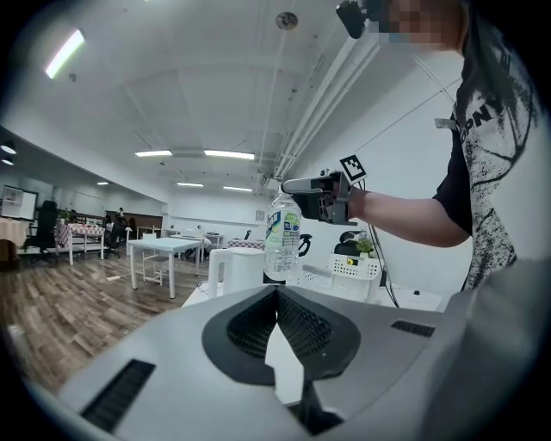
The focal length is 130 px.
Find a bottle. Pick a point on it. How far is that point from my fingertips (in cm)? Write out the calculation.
Where the fingertips would meet: at (284, 281), depth ~ 11.0 cm
Bottle: at (281, 244), depth ~ 23.9 cm
Ahead = object depth - fingertip depth = 23.9 - 11.0 = 12.9 cm
Right of the fingertips ~ 0.4 cm
Down from the fingertips ~ -1.2 cm
Straight-line distance = sqrt(ahead**2 + right**2 + down**2) = sqrt(12.9**2 + 0.4**2 + (-1.2)**2) = 13.0 cm
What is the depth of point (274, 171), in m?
4.29
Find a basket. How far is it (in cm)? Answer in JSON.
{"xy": [350, 277], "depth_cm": 24.1}
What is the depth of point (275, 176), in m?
4.07
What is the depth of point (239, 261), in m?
0.38
